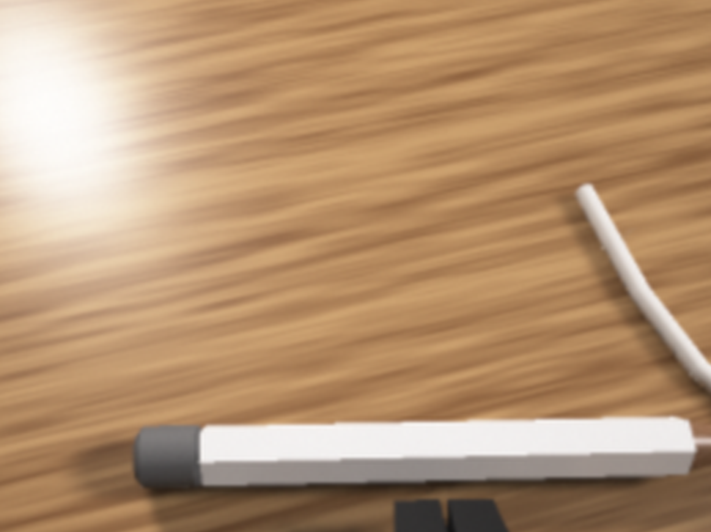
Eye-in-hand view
the pencil near [432, 451] depth value (millimeters) = 112
pixel [336, 300] depth value (millimeters) = 137
pixel [314, 9] depth value (millimeters) = 178
pixel [503, 445] depth value (millimeters) = 113
pixel [404, 130] depth value (millimeters) = 160
pixel [135, 352] depth value (millimeters) = 129
true distance the pencil near [432, 451] to pixel [404, 130] (millimeters) = 72
